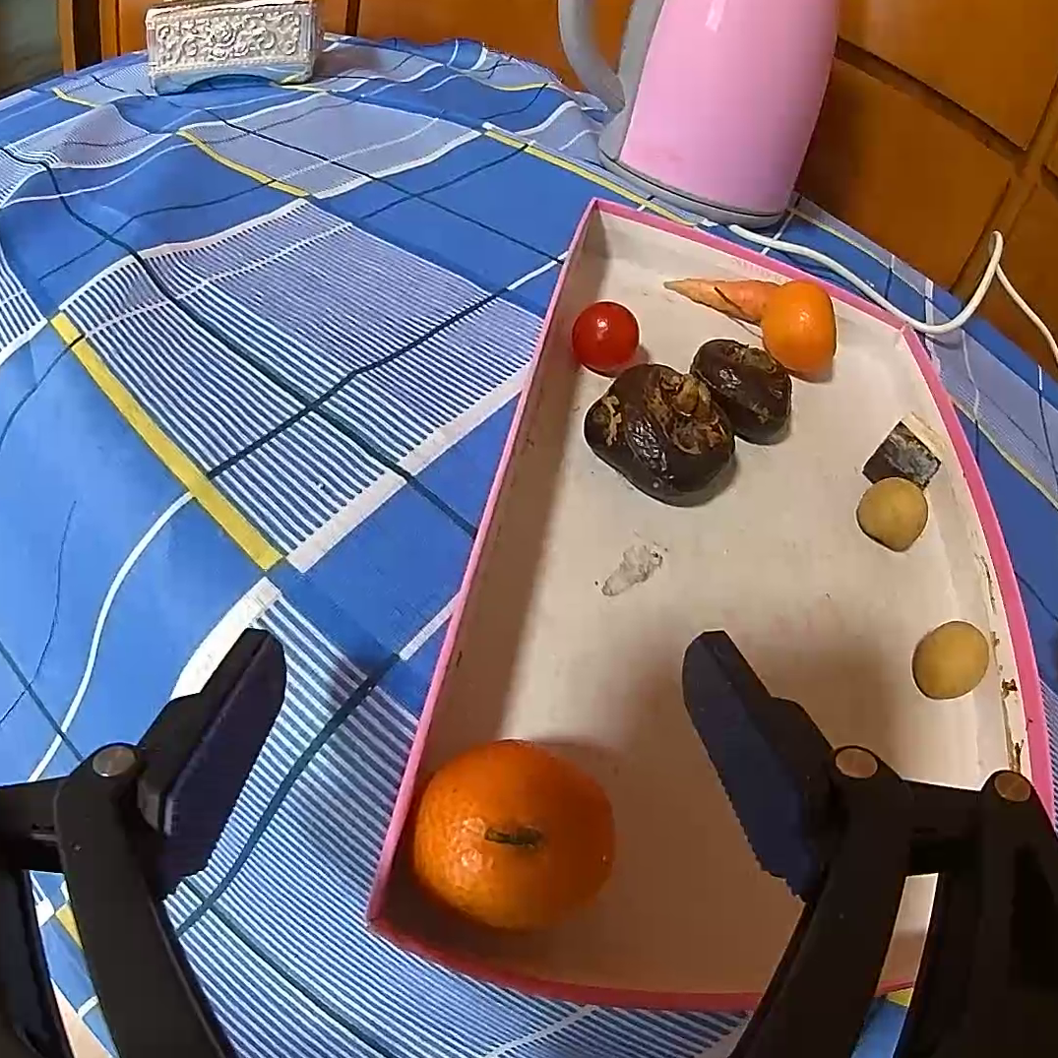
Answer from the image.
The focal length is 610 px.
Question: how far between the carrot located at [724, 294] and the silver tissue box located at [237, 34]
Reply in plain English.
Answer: The carrot located at [724, 294] and the silver tissue box located at [237, 34] sit about 494 mm from each other.

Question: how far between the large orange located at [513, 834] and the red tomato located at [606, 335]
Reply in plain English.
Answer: The large orange located at [513, 834] and the red tomato located at [606, 335] sit about 172 mm from each other.

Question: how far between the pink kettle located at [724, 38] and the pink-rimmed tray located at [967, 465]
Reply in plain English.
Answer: The pink kettle located at [724, 38] and the pink-rimmed tray located at [967, 465] sit about 269 mm from each other.

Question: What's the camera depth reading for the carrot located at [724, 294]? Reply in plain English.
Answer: From where the picture was taken, the carrot located at [724, 294] is about 266 mm away.

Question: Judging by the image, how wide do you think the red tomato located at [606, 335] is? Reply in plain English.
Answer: The width of the red tomato located at [606, 335] is 26 mm.

